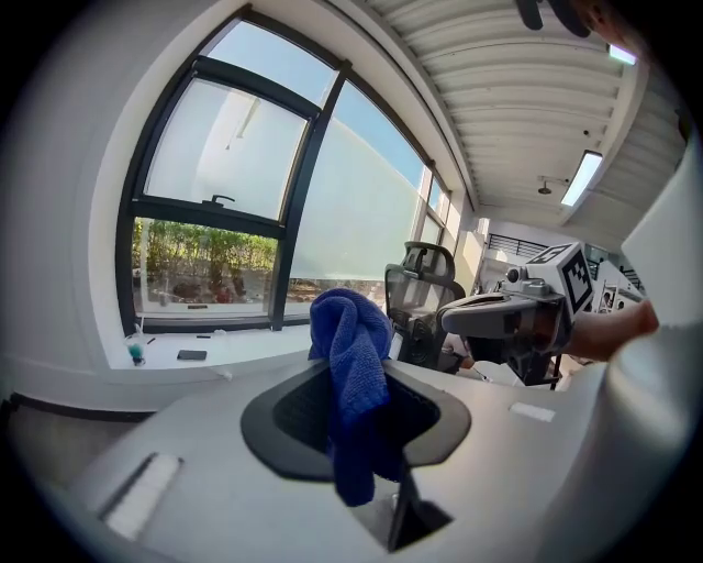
<question>What depth would a depth sensor at the camera report for the cloth? Don't guess: give 'not visible' if it isn't shown.</question>
<answer>About 7.9 centimetres.</answer>
<question>What distance is pixel (375,191) from the camera at?</question>
<answer>About 147.1 centimetres.</answer>
